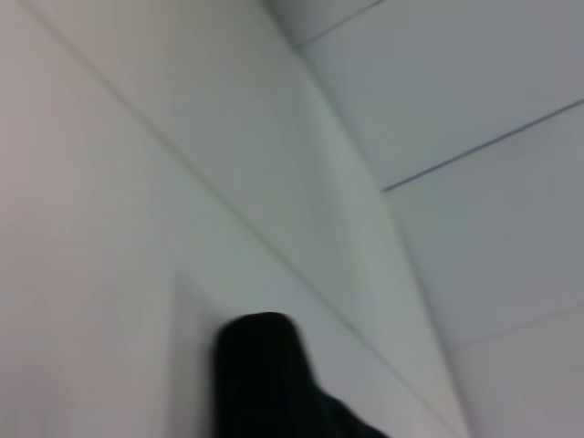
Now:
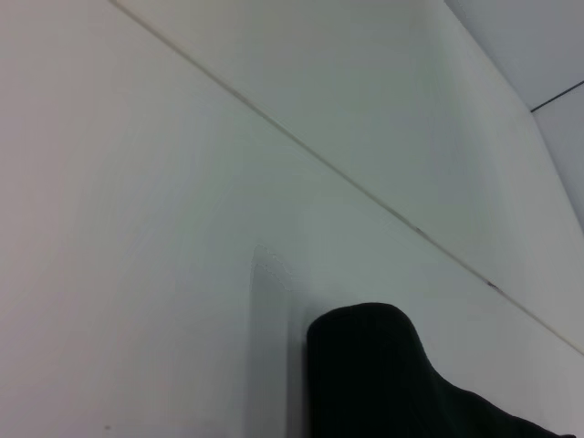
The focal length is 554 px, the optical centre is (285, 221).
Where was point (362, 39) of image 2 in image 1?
[259, 108]
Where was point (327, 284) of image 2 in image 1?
[228, 303]
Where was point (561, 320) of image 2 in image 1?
[401, 367]
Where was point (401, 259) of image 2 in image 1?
[284, 294]
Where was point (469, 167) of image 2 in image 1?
[336, 228]
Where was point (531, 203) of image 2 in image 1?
[381, 267]
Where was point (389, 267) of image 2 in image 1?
[274, 299]
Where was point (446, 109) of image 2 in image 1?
[320, 178]
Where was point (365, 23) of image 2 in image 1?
[261, 95]
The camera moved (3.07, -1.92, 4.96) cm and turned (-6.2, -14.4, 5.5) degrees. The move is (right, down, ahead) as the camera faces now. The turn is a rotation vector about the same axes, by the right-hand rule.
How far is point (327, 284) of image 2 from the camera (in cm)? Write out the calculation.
Same point in image 1: (228, 303)
Lens distortion: small
With the camera's turn undone = (228, 303) rotated by (6.2, 14.4, -5.5) degrees = (373, 241)
Shift in x = 373 - 327 = 46 px
Pixels from centre = 373 - 285 = 88 px
Depth = (focal length · move right - pixels from centre · move ahead) / shift = (554 · 3.07 - 88 · 4.96) / 46 = (1700.78 - 436.48) / 46 = 1264.3 / 46 = 27.5 cm
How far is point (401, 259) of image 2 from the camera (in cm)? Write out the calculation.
Same point in image 1: (284, 294)
Lens distortion: small
With the camera's turn undone = (284, 294) rotated by (6.2, 14.4, -5.5) degrees = (430, 228)
Shift in y = 228 - 259 = -31 px
Pixels from centre = 228 - 221 = 7 px
Depth = (focal length · move down - pixels from centre · move ahead) / shift = (554 · (-1.92) - 7 · 4.96) / (-31) = (-1063.68 - 34.72) / (-31) = -1098.4 / (-31) = 35.4 cm
